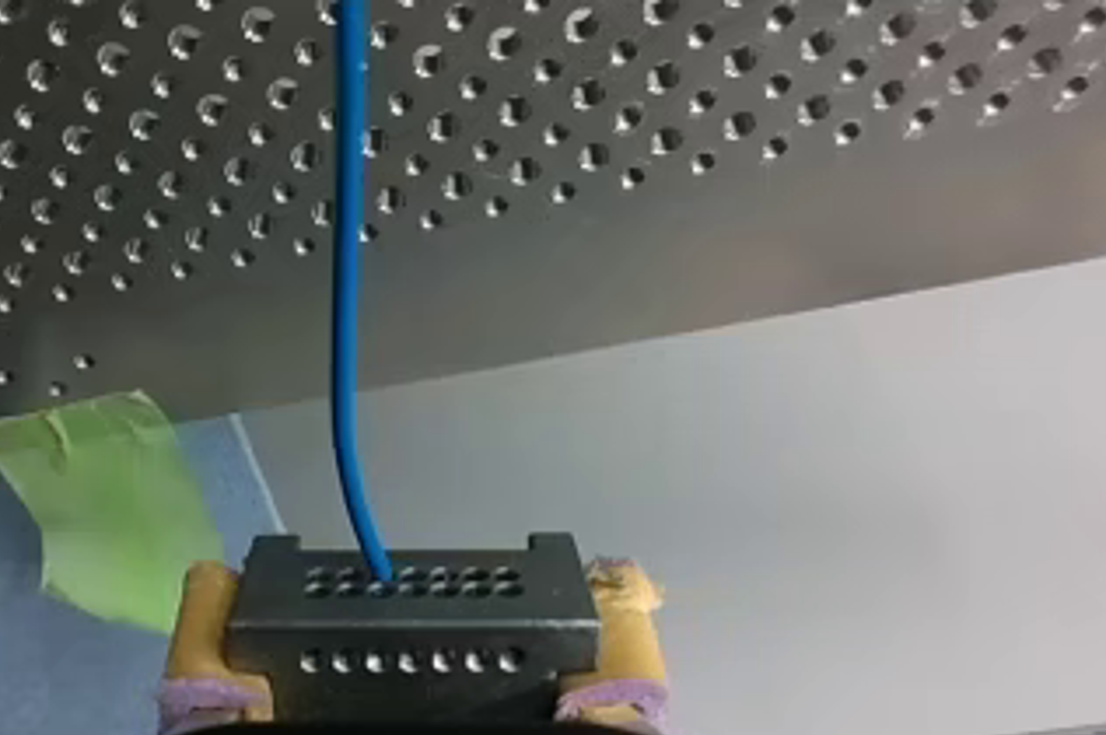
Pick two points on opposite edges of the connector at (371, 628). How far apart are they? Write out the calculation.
Actual span ~ 4.0 cm
Endpoints: (225, 630), (596, 625)
Span in pixels = sqrt((596 - 225)**2 + (630 - 625)**2) = 371 px
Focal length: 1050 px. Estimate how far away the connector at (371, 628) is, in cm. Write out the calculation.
Distance = focal length * actual span / span in pixels = 1050 * 4.0 / 371 = 11.3 cm
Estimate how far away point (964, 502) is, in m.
0.458
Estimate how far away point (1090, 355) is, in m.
0.388
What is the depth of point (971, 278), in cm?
34.2
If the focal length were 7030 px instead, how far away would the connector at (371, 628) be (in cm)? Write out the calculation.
Distance = focal length * actual span / span in pixels = 7030 * 4.0 / 371 = 75.8 cm
